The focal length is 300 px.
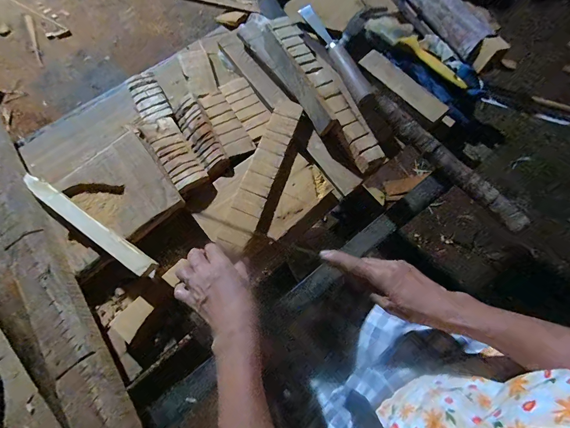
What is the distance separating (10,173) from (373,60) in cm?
58.6

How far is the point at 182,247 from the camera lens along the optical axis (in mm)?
435

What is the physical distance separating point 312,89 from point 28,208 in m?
0.441

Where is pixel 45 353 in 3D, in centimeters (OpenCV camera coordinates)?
(-27.8, 16.2, 35.6)

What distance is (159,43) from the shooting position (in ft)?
4.410

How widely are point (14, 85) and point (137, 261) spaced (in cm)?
155.5

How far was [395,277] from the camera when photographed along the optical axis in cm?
35.0

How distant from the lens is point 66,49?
1456 millimetres

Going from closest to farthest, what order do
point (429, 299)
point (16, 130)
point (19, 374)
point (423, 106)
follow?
point (429, 299)
point (19, 374)
point (423, 106)
point (16, 130)

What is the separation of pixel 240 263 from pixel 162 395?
0.184 m

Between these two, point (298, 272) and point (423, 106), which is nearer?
point (298, 272)

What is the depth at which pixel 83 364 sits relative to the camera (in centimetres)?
34.2

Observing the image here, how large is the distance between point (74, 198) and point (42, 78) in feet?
4.520

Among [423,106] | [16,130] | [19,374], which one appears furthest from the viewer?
[16,130]

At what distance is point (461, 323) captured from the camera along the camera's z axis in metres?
0.323

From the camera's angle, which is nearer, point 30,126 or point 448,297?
point 448,297

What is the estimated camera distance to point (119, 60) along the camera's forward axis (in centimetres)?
136.6

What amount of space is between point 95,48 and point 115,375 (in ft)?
5.462

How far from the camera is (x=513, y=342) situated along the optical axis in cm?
30.7

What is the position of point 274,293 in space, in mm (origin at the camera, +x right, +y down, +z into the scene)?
(-15, 113, 433)

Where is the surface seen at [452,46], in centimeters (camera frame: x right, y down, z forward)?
(30.9, -31.0, 55.9)

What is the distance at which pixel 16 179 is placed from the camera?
0.439 meters

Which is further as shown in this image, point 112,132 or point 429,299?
point 112,132
